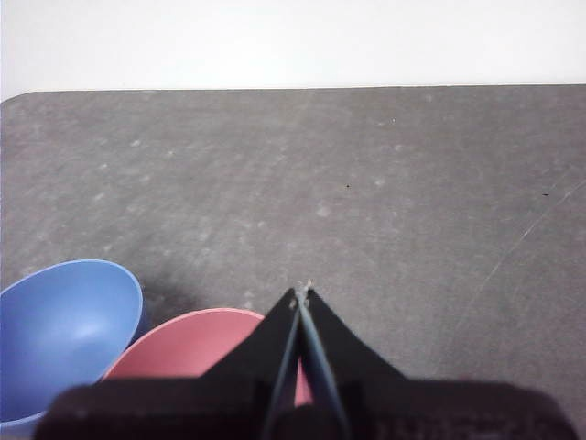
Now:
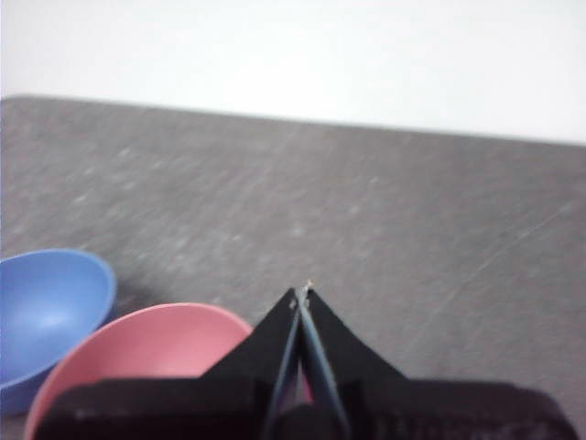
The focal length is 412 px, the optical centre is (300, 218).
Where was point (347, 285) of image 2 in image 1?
[382, 266]
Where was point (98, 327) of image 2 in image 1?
[132, 340]
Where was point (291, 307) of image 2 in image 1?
on the gripper
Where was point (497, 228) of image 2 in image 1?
[539, 188]
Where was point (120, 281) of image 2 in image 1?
[148, 283]
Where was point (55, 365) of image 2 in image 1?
hidden
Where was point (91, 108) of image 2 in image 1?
[97, 98]
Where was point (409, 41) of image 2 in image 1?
out of view
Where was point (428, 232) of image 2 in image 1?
[463, 199]
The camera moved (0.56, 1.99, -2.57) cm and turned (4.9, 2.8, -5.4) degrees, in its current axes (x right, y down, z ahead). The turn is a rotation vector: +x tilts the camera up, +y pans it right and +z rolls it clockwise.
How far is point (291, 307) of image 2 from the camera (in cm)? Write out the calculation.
Same point in image 1: it moves with the camera, so can't triangulate
Depth by eye: about 11.1 cm
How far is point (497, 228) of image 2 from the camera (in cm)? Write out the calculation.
Same point in image 1: (539, 188)
Lens distortion: small
Corrected for the turn = (539, 188) rotated by (-4.9, -2.8, 5.4) degrees = (513, 245)
Parallax in y = 245 - 228 = 17 px
Pixels from centre = 245 - 218 = 27 px
Depth = (focal length * move down - pixels from centre * move ahead) / parallax = (412 * 1.99 - 27 * (-2.57)) / 17 = (819.88 - (-69.39)) / 17 = 889.27 / 17 = 52.3 cm
